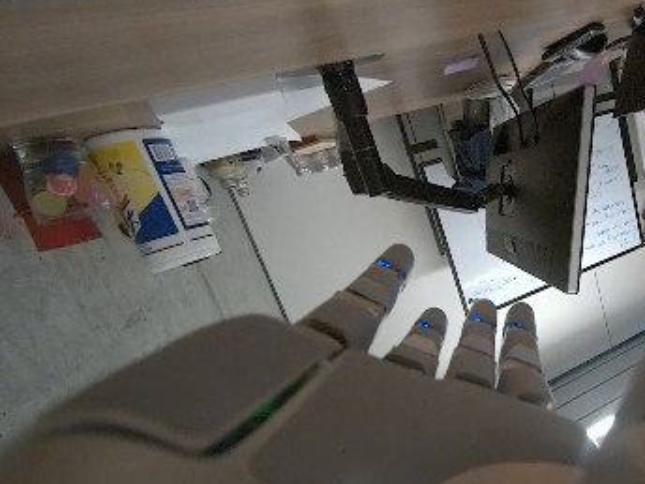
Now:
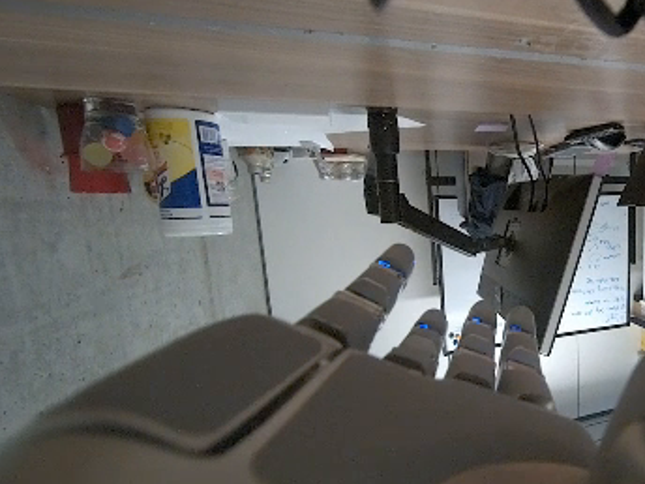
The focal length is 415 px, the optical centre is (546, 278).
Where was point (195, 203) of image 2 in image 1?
[171, 229]
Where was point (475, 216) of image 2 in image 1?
[465, 173]
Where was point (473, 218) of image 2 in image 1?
[464, 176]
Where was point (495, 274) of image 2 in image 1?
[502, 226]
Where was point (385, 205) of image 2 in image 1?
[369, 177]
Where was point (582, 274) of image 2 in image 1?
[590, 204]
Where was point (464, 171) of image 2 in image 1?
[442, 130]
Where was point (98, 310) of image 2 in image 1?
[112, 365]
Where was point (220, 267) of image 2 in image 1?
[225, 292]
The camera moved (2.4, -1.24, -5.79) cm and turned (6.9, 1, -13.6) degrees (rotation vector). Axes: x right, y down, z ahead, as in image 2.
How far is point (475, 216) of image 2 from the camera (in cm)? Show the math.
Match in image 1: (465, 173)
Lens distortion: small, but non-square pixels can throw off triangulation
Depth by eye ≈ 174.6 cm
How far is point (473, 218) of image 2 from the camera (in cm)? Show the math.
Match in image 1: (464, 176)
Lens distortion: small, but non-square pixels can throw off triangulation
Depth by eye ≈ 175.6 cm
